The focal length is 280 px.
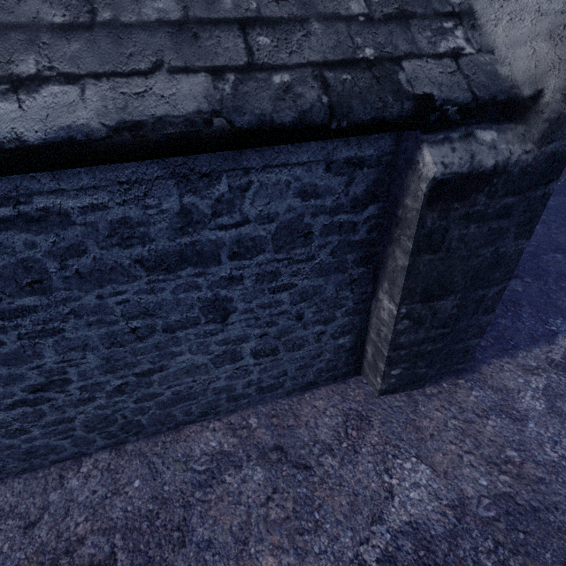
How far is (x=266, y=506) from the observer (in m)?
2.49

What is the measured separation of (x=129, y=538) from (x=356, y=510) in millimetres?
1924

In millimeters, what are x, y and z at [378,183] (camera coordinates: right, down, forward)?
(732, -759, 2160)

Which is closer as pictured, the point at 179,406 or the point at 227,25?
the point at 227,25

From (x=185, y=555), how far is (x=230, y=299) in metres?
2.07

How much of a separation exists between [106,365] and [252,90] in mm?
2346

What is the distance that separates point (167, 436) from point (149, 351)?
1232mm

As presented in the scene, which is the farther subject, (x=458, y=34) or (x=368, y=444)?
(x=368, y=444)

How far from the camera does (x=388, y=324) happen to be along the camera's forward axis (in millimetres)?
2707

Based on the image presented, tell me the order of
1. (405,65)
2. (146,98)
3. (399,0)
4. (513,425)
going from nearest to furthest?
(146,98)
(405,65)
(399,0)
(513,425)

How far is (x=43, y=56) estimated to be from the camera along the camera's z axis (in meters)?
1.45

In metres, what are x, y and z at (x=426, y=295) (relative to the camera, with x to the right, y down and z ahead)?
(1.26, 0.11, 2.49)

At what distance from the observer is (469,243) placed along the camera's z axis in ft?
7.36

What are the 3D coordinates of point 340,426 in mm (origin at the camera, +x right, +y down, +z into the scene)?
(609, 1535, 3023)

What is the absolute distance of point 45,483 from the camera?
2.74 metres

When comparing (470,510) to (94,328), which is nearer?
(94,328)

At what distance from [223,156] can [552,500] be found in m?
3.82

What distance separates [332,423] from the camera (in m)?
3.06

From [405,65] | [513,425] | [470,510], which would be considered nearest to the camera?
[405,65]

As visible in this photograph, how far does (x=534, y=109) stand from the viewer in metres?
1.87

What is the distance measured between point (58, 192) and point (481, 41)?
2.92m

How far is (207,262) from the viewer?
83.5 inches

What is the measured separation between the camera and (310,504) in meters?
2.48
